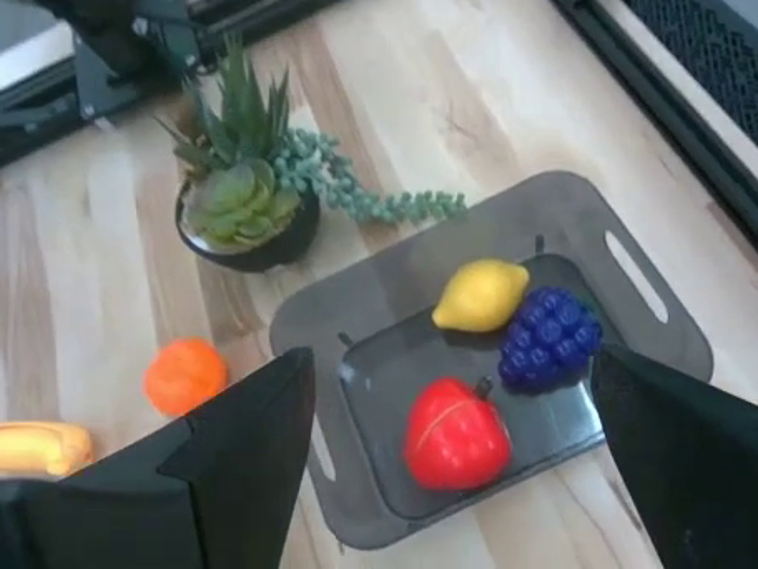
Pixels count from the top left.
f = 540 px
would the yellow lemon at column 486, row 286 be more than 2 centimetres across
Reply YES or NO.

YES

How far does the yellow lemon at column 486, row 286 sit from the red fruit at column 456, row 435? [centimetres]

8.9 centimetres

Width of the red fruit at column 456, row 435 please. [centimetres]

5.3 centimetres

